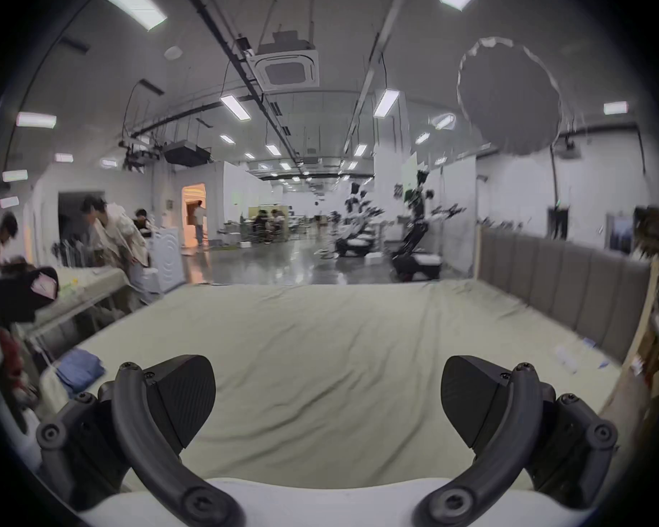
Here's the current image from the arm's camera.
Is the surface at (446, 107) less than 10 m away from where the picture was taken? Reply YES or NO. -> YES
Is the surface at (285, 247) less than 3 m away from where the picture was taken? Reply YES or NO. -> NO
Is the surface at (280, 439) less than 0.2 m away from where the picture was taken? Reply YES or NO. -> NO
